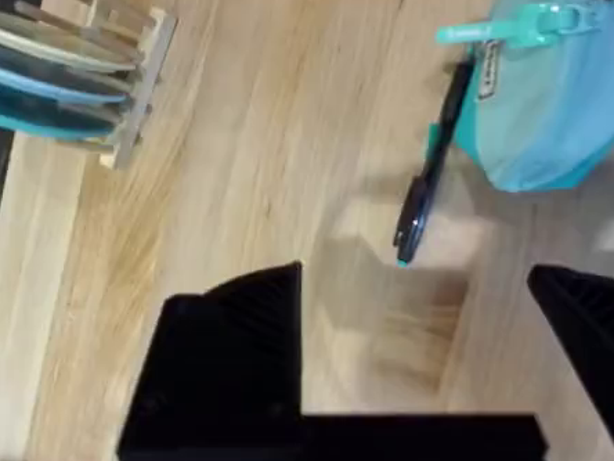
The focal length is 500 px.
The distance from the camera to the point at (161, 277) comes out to 0.397 meters.
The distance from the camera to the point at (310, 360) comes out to 0.353 meters.
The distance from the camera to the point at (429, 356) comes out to 0.325 meters.
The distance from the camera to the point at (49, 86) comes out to 0.313 meters.
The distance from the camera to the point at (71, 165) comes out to 0.430 meters.
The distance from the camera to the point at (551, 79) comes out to 0.224 meters.
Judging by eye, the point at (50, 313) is 0.437 meters from the camera.
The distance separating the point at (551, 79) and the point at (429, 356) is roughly 0.181 meters.
